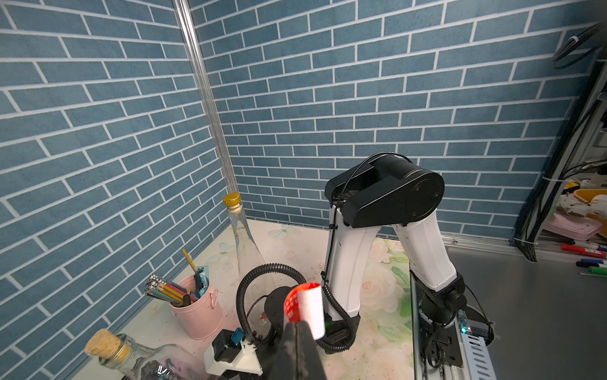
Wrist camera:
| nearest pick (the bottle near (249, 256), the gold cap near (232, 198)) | The gold cap. |
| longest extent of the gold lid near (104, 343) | 0.046 metres. |
